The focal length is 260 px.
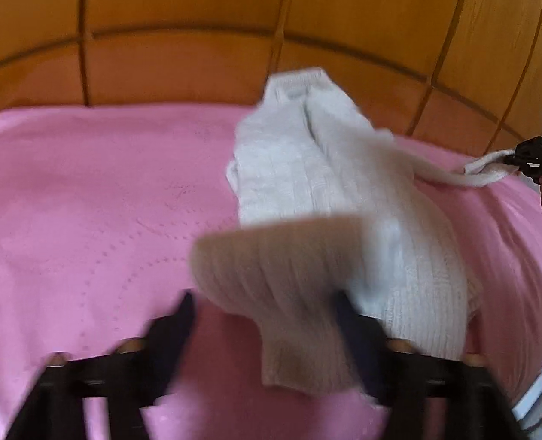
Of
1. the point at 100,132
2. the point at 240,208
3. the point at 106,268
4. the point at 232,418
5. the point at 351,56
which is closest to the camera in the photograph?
the point at 232,418

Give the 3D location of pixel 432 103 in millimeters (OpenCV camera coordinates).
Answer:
(445, -326, 589)

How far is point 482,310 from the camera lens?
0.25m

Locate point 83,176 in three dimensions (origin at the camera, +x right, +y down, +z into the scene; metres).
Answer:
(-0.254, -0.063, 0.294)

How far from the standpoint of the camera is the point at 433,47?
46.9cm

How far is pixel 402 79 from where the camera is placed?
1.758 ft

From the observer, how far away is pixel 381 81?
0.54 m

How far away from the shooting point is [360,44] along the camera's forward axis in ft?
1.55

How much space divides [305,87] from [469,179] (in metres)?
0.41

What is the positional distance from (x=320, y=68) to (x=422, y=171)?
302mm

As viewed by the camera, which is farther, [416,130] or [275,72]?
[416,130]

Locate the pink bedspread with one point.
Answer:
[52,221]

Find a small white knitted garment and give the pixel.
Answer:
[309, 174]

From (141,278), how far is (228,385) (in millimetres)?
116

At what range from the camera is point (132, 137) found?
15.11 inches

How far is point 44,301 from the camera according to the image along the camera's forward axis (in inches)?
6.70

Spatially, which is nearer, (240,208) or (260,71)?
(240,208)

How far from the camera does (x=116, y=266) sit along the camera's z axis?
21.5 cm

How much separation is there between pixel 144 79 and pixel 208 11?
0.19 m
